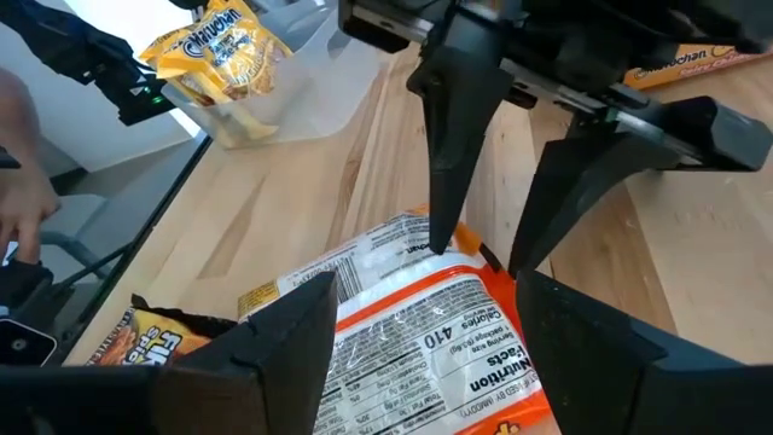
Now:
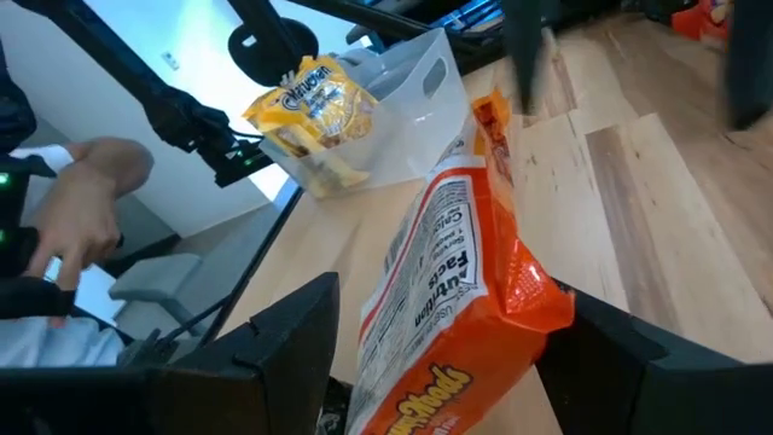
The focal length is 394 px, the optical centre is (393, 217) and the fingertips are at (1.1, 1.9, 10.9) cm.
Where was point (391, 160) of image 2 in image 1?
[300, 116]
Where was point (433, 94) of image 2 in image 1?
[337, 56]
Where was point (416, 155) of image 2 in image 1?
[322, 113]
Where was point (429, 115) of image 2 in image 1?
[336, 76]
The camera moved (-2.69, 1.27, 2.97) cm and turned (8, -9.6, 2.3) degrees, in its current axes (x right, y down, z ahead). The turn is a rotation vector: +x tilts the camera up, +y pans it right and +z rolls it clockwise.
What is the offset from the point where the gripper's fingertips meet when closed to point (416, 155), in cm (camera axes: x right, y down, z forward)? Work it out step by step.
Match in image 1: (322, 113)
Lens distortion: small
With the camera's turn undone = (322, 113) rotated by (-8, 9.6, -2.3) degrees = (387, 173)
Shift in x = 387 - 416 = -29 px
Pixels from centre = 387 - 393 = -6 px
Depth = (focal length * move right - pixels from centre * move ahead) / shift = (394 * (-2.69) - (-6) * 2.97) / (-29) = (-1059.86 - (-17.82)) / (-29) = -1042.04 / (-29) = 35.9 cm
Right of the camera = (x - centre x) * depth / focal length = (416 - 393) * 35.9 / 394 = 2.1 cm
Down from the camera = (y - centre y) * depth / focal length = (155 - 217) * 35.9 / 394 = -5.6 cm
From the fingertips = (right, down, depth) - fingertips = (2.1, -5.6, 35.9) - (1.1, 1.9, 10.9) = (1.0, -7.5, 25.0) cm
Between the fingers? no
